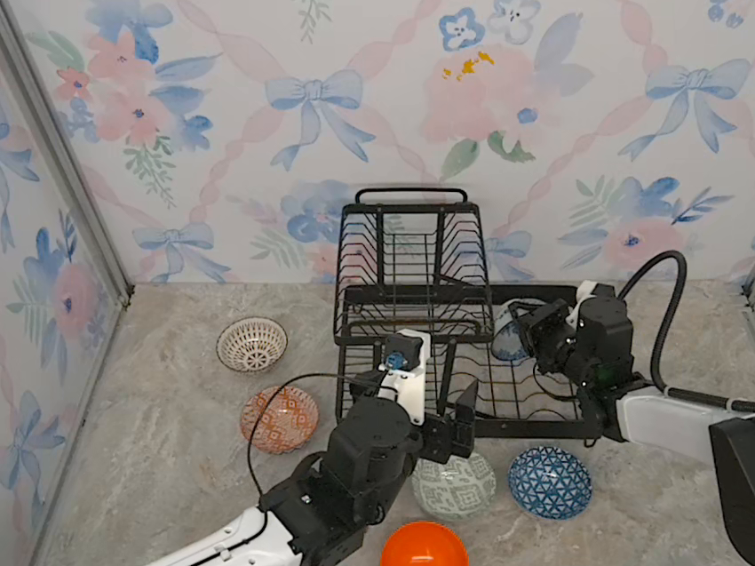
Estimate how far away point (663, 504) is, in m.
0.959
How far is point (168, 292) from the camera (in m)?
1.227
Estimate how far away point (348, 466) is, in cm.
55.5
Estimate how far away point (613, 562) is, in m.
0.906
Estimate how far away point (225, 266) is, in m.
1.234
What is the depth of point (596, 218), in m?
1.145
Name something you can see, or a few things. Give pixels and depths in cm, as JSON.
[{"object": "black wire dish rack", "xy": [416, 262], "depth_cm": 98.6}, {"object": "red patterned bowl", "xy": [278, 418], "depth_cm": 103.2}, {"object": "blue floral bowl", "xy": [508, 335], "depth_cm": 97.4}, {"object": "dark blue patterned bowl", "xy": [552, 483], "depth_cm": 96.3}, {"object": "white lattice bowl", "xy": [254, 344], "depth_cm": 111.6}, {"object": "orange plastic bowl", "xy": [425, 563], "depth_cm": 87.0}]
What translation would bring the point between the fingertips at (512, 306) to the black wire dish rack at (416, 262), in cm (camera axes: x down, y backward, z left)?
-6.5, -0.2, 14.2
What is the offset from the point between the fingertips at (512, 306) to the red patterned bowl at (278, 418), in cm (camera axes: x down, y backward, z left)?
17.2, -4.8, 35.5
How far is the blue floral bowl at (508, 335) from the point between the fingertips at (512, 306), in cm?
4.6
